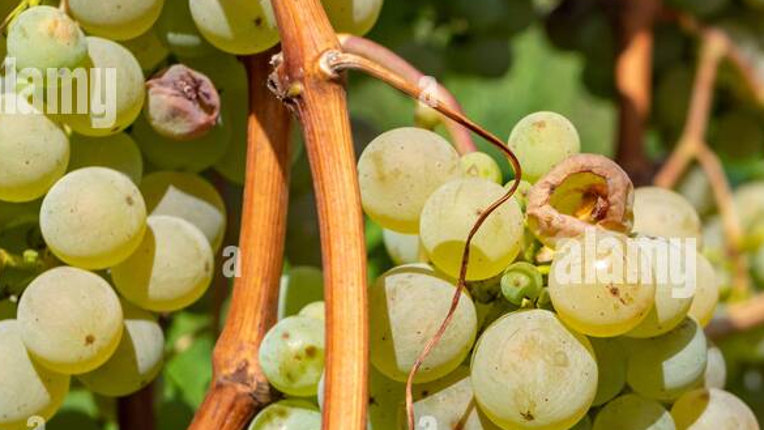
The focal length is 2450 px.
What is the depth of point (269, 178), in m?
0.31
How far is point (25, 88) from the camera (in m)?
0.33
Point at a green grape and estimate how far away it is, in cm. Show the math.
Pixel: (533, 374)
Edge pixels: (487, 328), (579, 418)
Span in pixels = √((579 - 487)² + (418 - 328)²) = 129 px
True span ≈ 1.6 cm
Distance = focal length · true span / span in pixels = 2450 · 1.6 / 129 = 30.4 cm
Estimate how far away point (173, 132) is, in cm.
34.3
